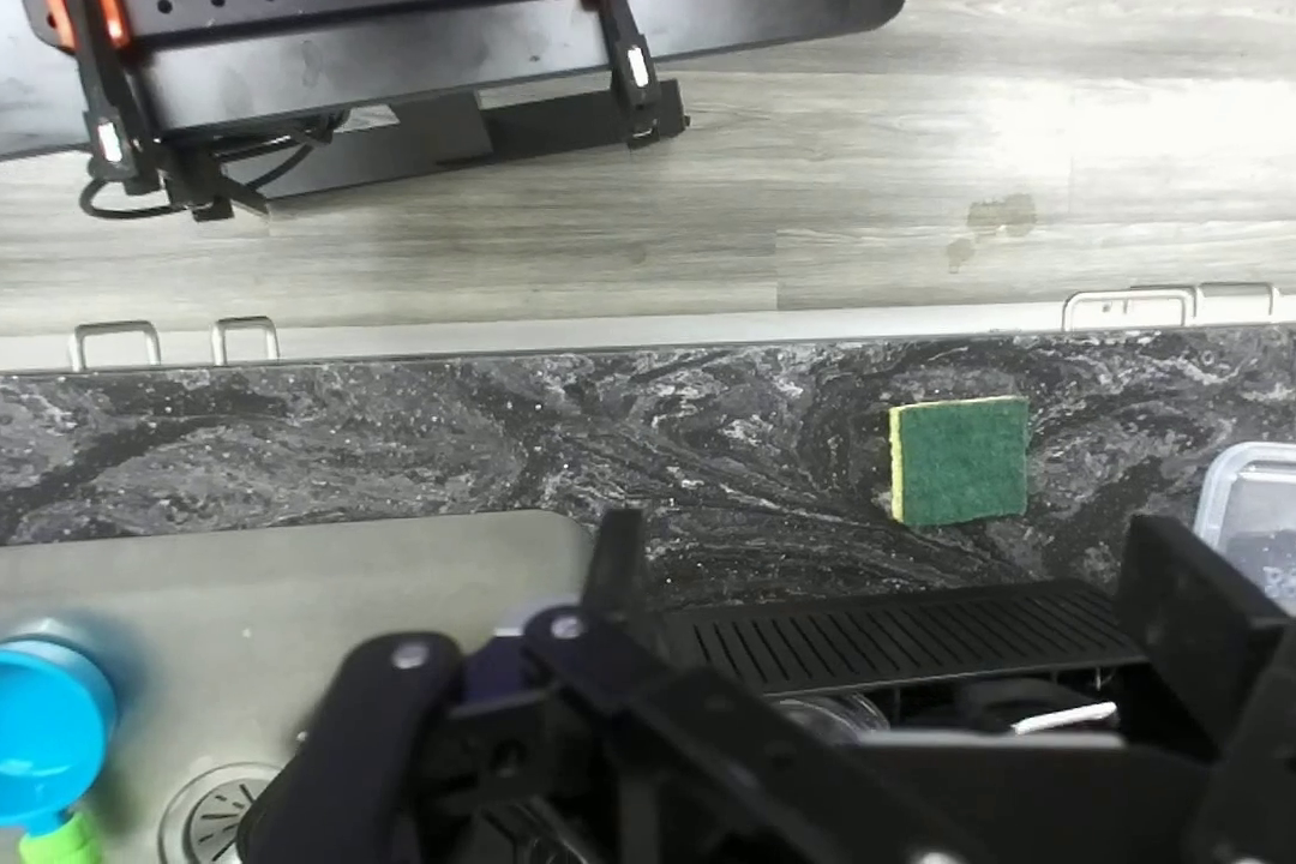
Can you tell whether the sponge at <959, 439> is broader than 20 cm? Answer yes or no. No.
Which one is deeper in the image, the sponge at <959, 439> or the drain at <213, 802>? drain
